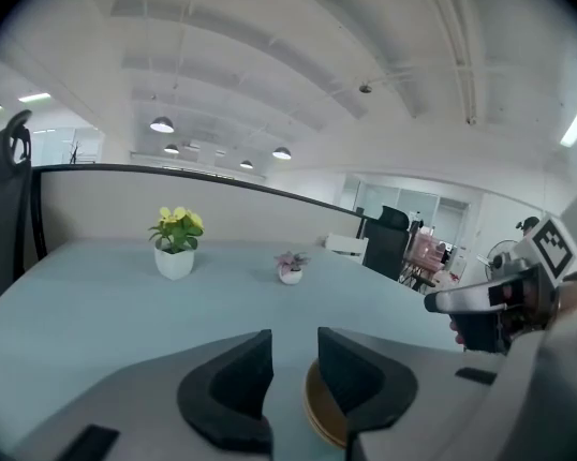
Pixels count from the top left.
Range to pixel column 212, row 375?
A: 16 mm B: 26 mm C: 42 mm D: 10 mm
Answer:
C
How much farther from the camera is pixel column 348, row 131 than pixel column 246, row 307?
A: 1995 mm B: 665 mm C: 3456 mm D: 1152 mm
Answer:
C
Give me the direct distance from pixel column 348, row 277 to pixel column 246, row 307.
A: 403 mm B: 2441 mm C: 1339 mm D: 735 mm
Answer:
A
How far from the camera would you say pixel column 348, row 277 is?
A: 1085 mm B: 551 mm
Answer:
B
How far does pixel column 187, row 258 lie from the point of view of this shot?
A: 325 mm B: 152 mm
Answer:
A
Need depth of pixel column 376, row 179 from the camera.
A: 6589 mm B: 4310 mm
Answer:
B
